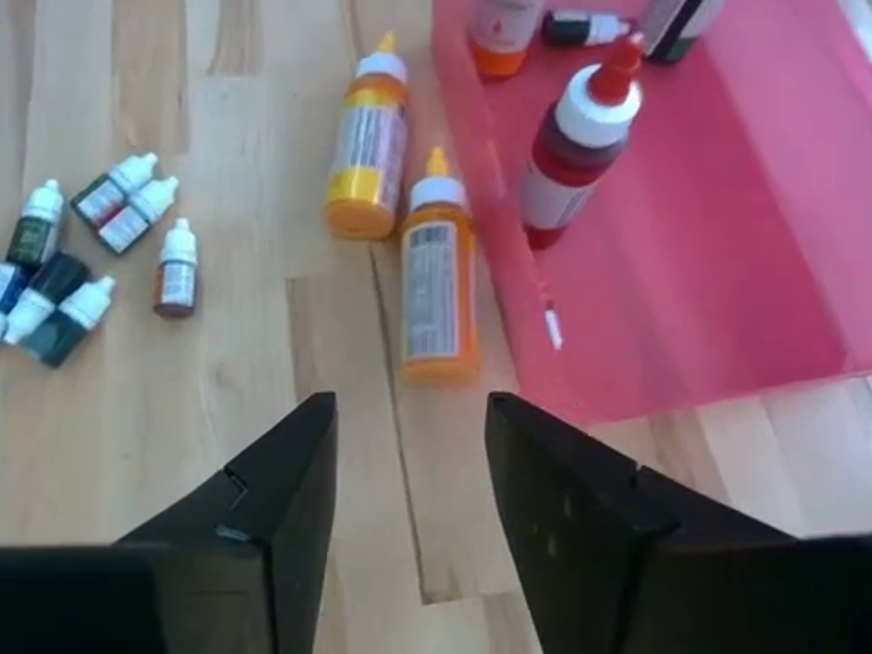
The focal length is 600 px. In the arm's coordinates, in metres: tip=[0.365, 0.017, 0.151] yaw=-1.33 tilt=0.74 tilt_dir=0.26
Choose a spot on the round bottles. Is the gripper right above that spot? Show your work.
Round bottles: at (62, 262)
Going straight down, the gripper lands at: (399, 505)
Offset right in the picture ≈ -0.155 m
Offset up in the picture ≈ 0.105 m
Picture right, in the arm's axes = (cos(yaw), sin(yaw)) = (cos(-1.33), sin(-1.33)) = (0.238, -0.971)
Picture up, in the arm's axes = (-sin(yaw), cos(yaw)) = (0.971, 0.238)
Move = offset right * picture right + offset up * picture up = -0.155 * (0.238, -0.971) + 0.105 * (0.971, 0.238) = (0.065, 0.175) m
Target = tip + move = (0.365, 0.017) + (0.065, 0.175) = (0.430, 0.192) m
Distance to move = sqrt(0.065^2 + 0.175^2) = 0.187 m
Lined up (within 0.02 m)? 0.187 >= 0.02, so no
